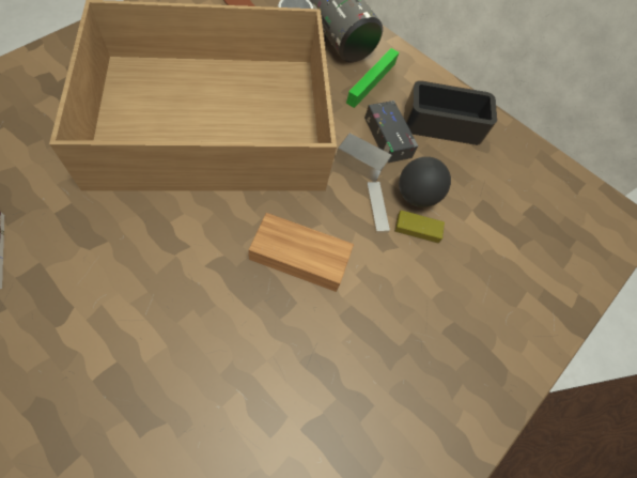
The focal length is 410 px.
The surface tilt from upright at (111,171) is 0°.
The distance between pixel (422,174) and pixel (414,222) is 5cm.
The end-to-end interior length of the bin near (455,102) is 9cm.
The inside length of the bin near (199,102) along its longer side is 27cm.
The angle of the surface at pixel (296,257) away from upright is 90°.
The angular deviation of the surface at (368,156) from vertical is 89°.
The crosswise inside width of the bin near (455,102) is 4cm.
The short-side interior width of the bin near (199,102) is 20cm.
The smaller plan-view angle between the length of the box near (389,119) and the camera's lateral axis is 72°.
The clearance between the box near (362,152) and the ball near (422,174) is 2cm.
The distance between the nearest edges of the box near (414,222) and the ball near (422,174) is 1cm.
